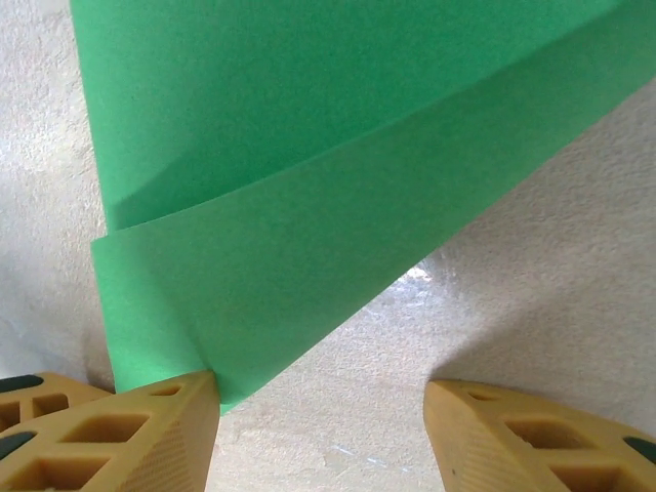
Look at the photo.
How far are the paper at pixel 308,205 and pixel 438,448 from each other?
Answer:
6.4 centimeters
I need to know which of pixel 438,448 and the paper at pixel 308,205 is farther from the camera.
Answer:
Pixel 438,448
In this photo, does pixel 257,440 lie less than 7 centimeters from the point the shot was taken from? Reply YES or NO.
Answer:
NO
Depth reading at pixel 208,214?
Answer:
7.5 centimeters
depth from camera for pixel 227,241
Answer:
7.7 centimeters
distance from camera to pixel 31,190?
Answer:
9.6 centimeters
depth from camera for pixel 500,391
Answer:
7.9 centimeters
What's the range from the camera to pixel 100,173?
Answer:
8.4 centimeters
